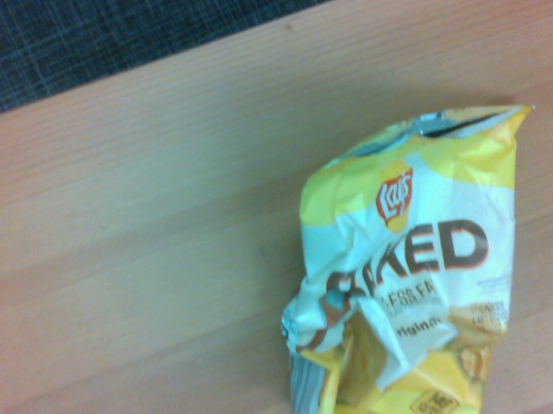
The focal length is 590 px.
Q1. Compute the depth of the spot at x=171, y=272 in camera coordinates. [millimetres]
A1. Approximately 250 mm.

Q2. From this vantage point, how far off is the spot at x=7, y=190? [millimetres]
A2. That's 243 mm.

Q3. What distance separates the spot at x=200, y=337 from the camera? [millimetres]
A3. Its depth is about 255 mm.

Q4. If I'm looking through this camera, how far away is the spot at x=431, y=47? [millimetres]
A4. Roughly 252 mm.

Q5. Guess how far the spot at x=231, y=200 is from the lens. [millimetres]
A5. I'd estimate 249 mm.

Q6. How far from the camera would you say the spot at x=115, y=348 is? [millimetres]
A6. Its depth is about 253 mm.

